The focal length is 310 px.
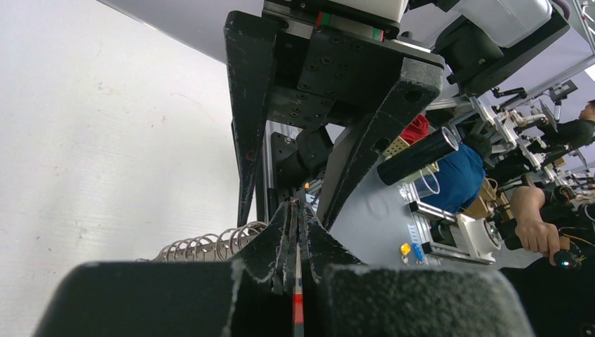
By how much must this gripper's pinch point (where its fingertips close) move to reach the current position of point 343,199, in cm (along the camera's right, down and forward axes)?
(2.6, -0.2, 3.4)

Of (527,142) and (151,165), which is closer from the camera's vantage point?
(151,165)

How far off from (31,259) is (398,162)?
763mm

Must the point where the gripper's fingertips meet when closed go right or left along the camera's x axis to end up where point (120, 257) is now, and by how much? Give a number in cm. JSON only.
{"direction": "left", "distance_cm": 21.3}

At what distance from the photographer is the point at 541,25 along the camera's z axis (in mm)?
345

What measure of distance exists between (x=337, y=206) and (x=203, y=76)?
50.5 centimetres

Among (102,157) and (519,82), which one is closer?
(102,157)

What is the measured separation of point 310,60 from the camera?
150mm

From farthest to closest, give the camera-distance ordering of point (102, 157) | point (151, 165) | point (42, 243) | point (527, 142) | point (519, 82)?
point (527, 142) > point (519, 82) > point (151, 165) > point (102, 157) > point (42, 243)

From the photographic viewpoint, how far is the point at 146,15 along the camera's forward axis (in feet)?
1.841

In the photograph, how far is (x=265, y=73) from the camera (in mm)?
141

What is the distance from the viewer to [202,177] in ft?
1.586

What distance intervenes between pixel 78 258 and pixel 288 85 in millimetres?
319

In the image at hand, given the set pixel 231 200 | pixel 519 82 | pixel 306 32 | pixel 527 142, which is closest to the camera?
pixel 306 32

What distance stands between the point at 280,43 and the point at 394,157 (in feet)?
2.479

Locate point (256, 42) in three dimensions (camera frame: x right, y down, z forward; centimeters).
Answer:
(-1.9, -5.5, 12.9)

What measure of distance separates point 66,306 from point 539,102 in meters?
4.518

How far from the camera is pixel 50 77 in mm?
402

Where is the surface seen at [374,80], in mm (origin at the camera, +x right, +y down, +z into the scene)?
(36, -46, 153)

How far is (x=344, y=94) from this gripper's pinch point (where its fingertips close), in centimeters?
6.7

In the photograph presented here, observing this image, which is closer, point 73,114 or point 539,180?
point 73,114

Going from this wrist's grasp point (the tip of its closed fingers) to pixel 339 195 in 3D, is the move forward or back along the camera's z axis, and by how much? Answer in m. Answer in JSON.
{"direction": "forward", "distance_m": 0.032}

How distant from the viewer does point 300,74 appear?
16.2 centimetres

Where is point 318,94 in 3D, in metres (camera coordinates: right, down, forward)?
(0.009, -0.044, 0.174)

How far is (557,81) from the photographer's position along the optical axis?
123.56 inches

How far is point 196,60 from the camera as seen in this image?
60.3 centimetres

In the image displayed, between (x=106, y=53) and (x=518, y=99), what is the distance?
11.147ft
